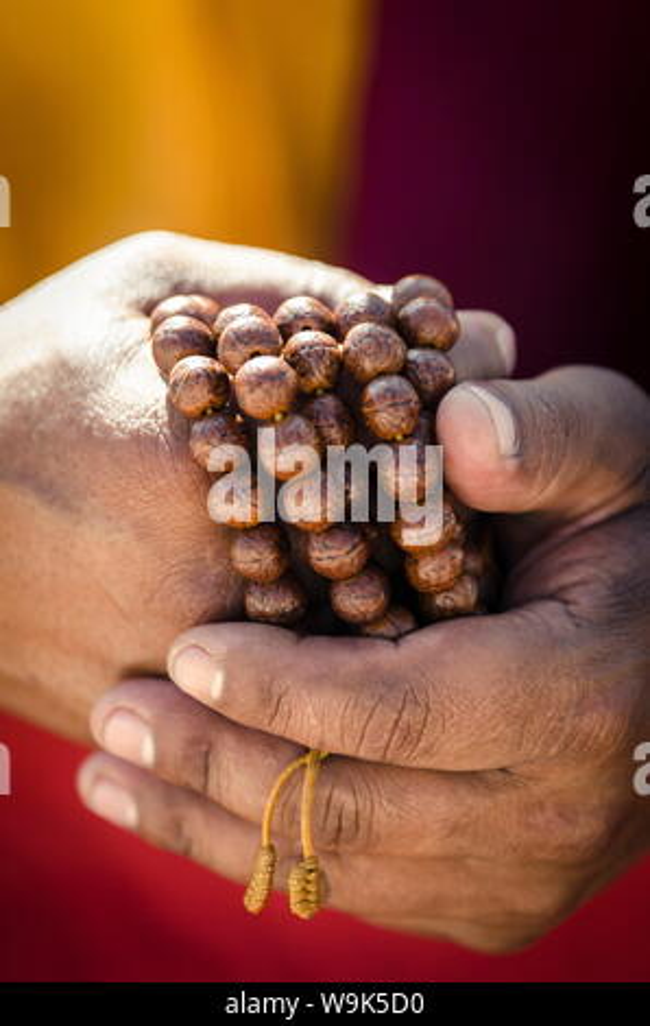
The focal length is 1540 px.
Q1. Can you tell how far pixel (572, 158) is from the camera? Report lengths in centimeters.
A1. 41.7 centimeters

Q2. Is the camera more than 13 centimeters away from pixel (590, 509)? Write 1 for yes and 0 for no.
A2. 1

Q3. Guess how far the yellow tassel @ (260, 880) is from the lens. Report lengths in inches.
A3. 11.3 inches

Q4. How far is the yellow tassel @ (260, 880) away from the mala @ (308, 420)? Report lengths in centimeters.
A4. 8.6 centimeters

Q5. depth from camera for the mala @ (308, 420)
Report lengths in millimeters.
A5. 280 millimeters

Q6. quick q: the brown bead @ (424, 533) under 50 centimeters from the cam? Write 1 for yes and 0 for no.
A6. 1

